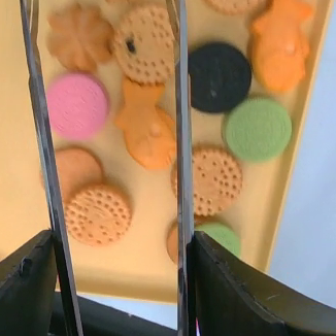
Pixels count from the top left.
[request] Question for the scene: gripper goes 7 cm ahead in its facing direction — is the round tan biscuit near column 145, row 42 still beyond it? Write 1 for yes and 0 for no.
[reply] 1
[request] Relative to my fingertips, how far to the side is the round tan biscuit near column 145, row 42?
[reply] The left/right displacement of the round tan biscuit near column 145, row 42 relative to the tool tip is 1.3 cm to the right.
